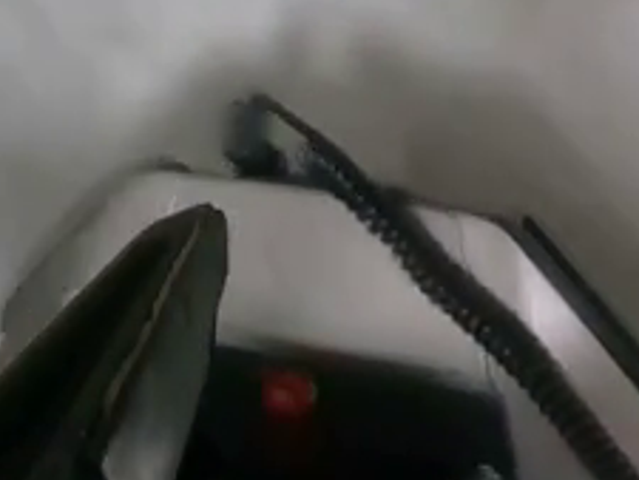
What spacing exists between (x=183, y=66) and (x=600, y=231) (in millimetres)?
377

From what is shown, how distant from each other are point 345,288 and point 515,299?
0.095 m

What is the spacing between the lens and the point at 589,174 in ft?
2.241

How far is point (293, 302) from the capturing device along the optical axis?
0.530 meters

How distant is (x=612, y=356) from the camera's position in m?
0.461

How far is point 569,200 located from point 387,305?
0.247 meters

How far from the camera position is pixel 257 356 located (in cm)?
54.0

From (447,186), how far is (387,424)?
0.271 meters

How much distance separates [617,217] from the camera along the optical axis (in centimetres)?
67.5

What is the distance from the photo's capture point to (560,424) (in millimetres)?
464

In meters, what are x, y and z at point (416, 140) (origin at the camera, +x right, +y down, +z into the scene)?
(0.078, -0.078, 0.743)

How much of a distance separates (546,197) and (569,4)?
0.147 metres

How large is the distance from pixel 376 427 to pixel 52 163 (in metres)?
0.485

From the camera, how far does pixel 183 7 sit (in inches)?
32.42

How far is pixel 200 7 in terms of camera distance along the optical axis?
81.7 cm

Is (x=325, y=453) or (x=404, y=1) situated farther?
(x=404, y=1)

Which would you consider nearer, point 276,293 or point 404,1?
point 276,293

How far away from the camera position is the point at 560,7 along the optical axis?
69.0 centimetres

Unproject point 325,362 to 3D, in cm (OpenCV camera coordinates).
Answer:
(0.5, 6.7, 52.4)

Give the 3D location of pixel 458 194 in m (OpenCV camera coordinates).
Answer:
(0.110, -0.035, 0.729)
